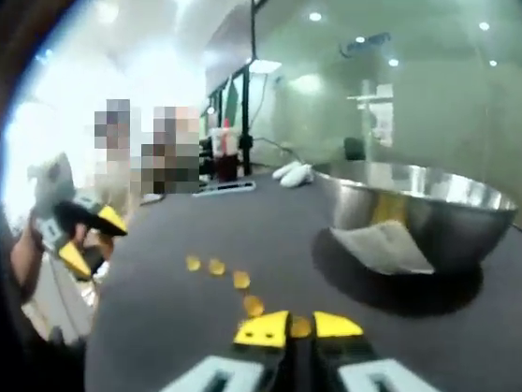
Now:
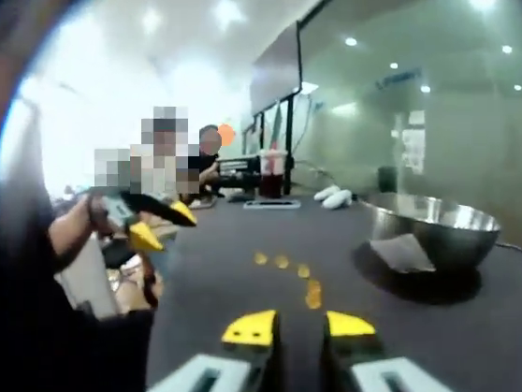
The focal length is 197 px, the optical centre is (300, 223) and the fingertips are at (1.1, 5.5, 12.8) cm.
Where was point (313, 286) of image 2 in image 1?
[252, 303]
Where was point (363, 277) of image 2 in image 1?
[325, 281]
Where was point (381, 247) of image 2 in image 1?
[346, 239]
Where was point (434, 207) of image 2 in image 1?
[418, 177]
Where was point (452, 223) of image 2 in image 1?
[443, 197]
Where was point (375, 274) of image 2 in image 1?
[342, 274]
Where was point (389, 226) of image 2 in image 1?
[358, 205]
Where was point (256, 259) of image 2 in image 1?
[189, 265]
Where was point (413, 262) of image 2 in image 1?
[401, 259]
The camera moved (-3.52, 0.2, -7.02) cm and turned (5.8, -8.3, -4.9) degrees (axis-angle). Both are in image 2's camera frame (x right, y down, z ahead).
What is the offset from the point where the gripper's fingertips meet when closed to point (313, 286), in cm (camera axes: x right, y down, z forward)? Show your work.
Same point in image 1: (252, 303)
Lens distortion: too large to triangulate
Depth ≈ 20.4 cm
Right of the camera ≈ 1.4 cm
Down from the camera ≈ 6.8 cm
Offset = (right, down, depth) - fingertips = (1.4, 6.8, 20.4) - (1.1, 5.5, 12.8) = (0.3, 1.3, 7.6) cm
Between the fingers? no
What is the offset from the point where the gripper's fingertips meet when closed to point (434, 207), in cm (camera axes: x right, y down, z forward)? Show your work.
Same point in image 1: (418, 177)
Lens distortion: too large to triangulate
Depth ≈ 25.6 cm
Right of the camera ≈ 20.8 cm
Down from the camera ≈ -2.5 cm
Offset = (right, down, depth) - fingertips = (20.8, -2.5, 25.6) - (1.1, 5.5, 12.8) = (19.7, -8.0, 12.8) cm
Between the fingers? no
